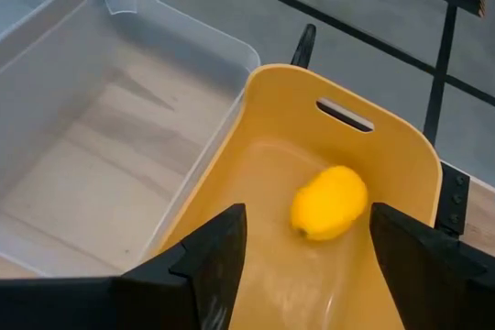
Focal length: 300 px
In a 1x2 grid whose cells are indexed by increasing x, which cell contains the lemon, column 1 or column 0?
Answer: column 1
After spinning the image half a turn, is the lemon on the right-hand side?
Answer: no
